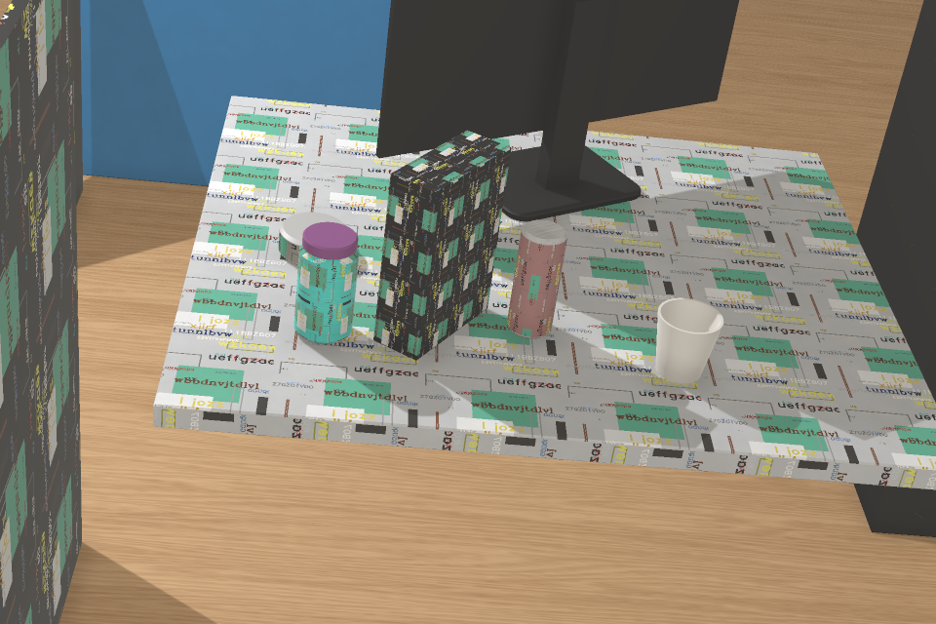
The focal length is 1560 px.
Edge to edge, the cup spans 0.2 feet.
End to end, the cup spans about 0.3 feet.
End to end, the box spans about 0.8 feet.
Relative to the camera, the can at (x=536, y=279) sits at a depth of 5.8 feet.
